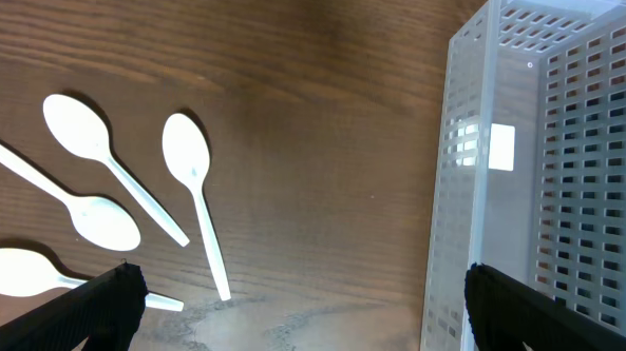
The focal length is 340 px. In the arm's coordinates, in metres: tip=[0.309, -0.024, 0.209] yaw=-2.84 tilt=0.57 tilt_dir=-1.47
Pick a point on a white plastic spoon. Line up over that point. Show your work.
White plastic spoon: pixel (105, 225)
Going straight down, the gripper lands at: (268, 223)
Gap right in the image ≈ -0.141 m
Gap up in the image ≈ -0.001 m
Image right, in the arm's axes = (cos(yaw), sin(yaw)) = (cos(-2.84), sin(-2.84)) = (-0.955, -0.297)
Image up, in the arm's axes = (-sin(yaw), cos(yaw)) = (0.297, -0.955)
Move = gap right * image right + gap up * image up = -0.141 * (-0.955, -0.297) + (-0.001) * (0.297, -0.955) = (0.134, 0.043) m
New position = tip + move = (0.309, -0.024) + (0.134, 0.043) = (0.443, 0.019) m
Length of the move = sqrt(0.134^2 + 0.043^2) = 0.141 m
Lined up to begin with (within 0.02 m)? 0.141 >= 0.02, so no
